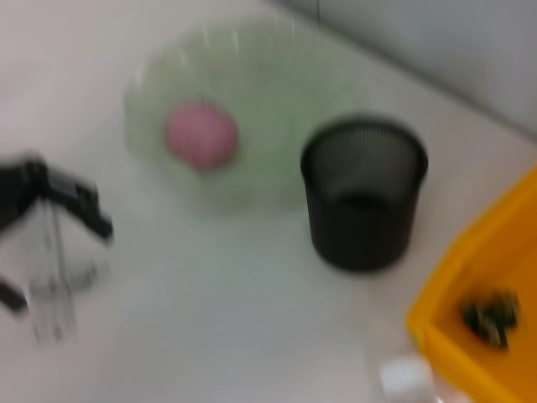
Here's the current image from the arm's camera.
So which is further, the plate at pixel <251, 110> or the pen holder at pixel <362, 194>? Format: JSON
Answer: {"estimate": "plate"}
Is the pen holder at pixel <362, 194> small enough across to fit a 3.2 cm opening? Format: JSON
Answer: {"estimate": false}
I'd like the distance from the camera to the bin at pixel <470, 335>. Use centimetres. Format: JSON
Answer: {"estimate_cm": 35.1}
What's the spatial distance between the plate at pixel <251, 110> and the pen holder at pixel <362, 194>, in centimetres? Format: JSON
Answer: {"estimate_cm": 16.4}
